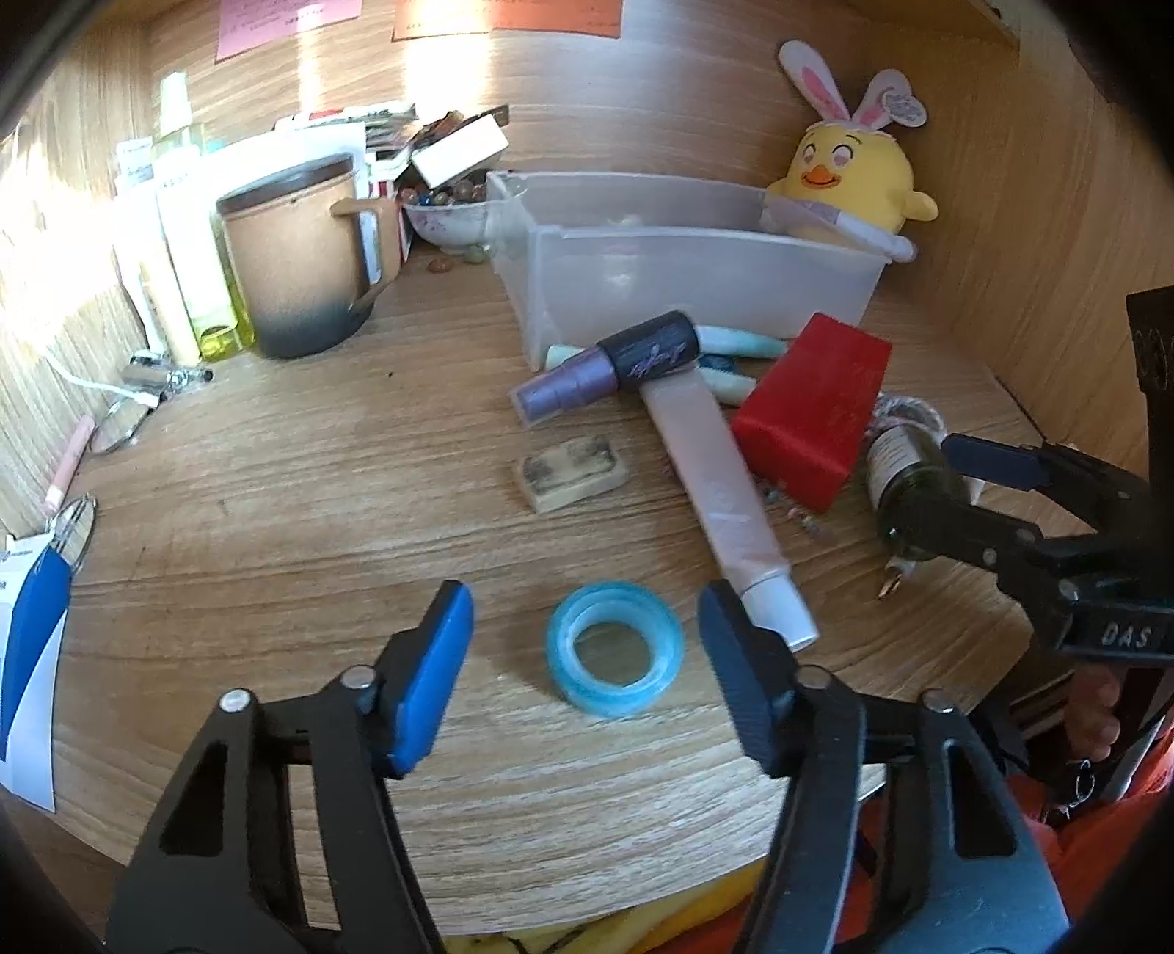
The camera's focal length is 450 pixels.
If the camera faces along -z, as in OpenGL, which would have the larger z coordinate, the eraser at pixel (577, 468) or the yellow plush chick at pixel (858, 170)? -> The eraser.
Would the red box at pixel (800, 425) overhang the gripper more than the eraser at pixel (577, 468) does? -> Yes.
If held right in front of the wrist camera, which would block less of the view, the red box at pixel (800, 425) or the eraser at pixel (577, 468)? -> The eraser.
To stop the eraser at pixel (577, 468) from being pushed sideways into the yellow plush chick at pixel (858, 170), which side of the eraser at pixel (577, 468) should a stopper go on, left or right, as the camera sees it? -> Right.
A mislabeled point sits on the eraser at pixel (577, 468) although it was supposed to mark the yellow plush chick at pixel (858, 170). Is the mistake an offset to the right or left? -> Left.
